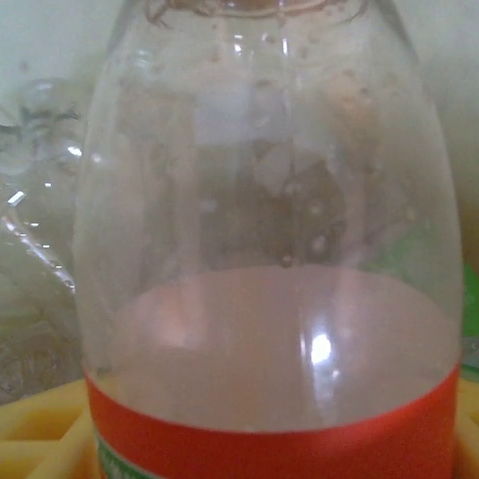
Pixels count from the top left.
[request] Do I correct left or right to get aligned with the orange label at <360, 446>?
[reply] right
